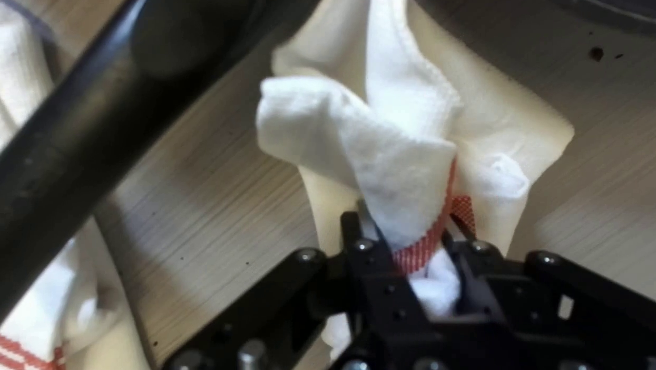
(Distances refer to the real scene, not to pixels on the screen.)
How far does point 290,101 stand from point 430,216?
61 mm

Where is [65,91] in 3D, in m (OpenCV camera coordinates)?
(-0.063, -0.022, 0.093)

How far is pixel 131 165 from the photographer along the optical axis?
105 millimetres

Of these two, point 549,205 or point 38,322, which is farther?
point 549,205

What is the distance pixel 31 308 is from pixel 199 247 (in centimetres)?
7.1

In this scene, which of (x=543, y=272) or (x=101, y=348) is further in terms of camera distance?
(x=101, y=348)

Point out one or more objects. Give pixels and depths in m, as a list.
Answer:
- white towel [394,173]: 0.125 m

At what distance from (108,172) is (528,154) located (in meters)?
0.143

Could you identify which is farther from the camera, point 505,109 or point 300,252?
point 505,109

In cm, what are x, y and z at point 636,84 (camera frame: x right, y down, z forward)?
(14.2, -4.6, 17.9)

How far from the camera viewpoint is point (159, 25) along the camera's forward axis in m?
0.092

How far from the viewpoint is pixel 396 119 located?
0.412ft

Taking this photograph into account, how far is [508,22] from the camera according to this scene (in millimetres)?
164

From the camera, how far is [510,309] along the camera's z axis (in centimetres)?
9.3

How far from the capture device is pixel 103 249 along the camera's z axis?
0.184 meters

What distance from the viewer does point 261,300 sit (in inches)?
3.90

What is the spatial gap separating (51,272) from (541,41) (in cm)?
22.7

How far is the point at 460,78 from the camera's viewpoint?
5.34 inches
